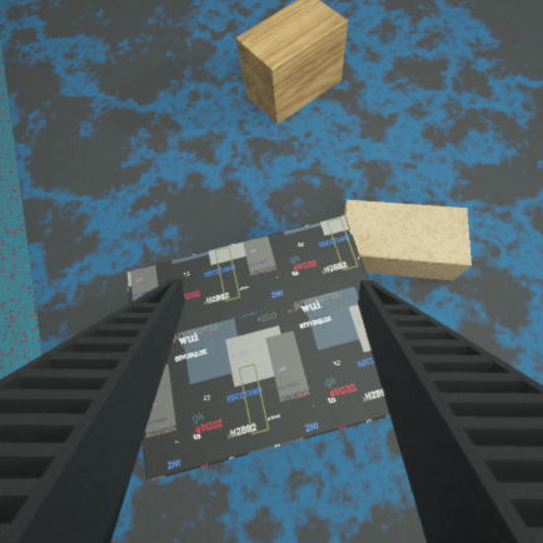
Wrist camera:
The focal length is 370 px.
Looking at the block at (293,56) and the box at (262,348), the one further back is the block.
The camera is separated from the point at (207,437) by 163 millimetres.
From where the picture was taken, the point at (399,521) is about 228 millimetres away.
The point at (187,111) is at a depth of 345 millimetres.
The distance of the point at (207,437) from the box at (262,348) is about 44 millimetres.
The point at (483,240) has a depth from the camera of 280 millimetres.
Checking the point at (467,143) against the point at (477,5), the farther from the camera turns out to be the point at (477,5).
